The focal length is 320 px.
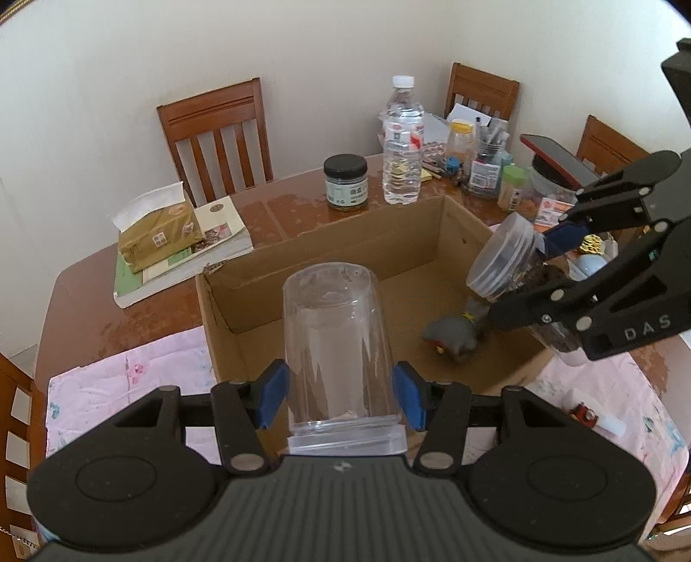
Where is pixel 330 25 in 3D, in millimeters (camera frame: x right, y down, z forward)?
(-43, -1008, 916)

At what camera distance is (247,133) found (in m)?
1.06

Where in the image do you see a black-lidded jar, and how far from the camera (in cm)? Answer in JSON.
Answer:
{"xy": [345, 182], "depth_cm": 48.6}

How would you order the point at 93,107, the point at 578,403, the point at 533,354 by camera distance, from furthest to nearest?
the point at 93,107
the point at 533,354
the point at 578,403

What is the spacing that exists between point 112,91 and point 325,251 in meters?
1.09

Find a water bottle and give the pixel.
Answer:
(401, 151)

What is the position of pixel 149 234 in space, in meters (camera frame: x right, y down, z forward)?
(-0.278, -0.081, 0.401)

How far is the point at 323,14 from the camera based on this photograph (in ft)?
2.87

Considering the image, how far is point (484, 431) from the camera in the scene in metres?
0.27

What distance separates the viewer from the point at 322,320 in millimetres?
134

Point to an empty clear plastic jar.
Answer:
(337, 346)

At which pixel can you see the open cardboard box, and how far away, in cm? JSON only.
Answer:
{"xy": [345, 241], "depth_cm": 34.8}

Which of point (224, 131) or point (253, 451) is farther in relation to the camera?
point (224, 131)

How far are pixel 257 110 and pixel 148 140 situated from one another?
1.392 ft

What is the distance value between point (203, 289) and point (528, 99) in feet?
4.29

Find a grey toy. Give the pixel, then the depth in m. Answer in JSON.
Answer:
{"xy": [454, 337], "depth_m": 0.300}

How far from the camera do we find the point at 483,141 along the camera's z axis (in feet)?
1.57

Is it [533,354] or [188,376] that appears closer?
[533,354]

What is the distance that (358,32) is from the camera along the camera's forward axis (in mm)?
971

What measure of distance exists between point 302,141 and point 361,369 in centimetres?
127.8

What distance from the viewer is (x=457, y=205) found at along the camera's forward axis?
1.114ft

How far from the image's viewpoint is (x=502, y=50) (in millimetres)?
908
